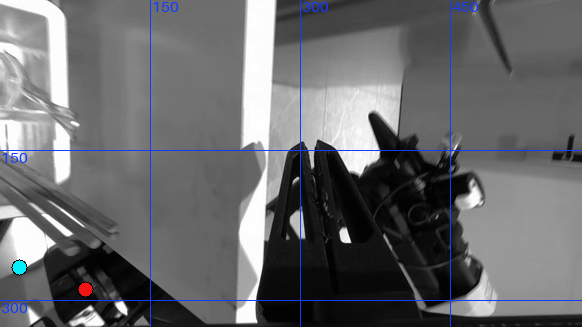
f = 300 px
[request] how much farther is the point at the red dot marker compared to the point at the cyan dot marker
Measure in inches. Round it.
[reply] Roughly 4 in
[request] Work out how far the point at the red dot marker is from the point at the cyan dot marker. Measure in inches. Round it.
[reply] Roughly 5 in
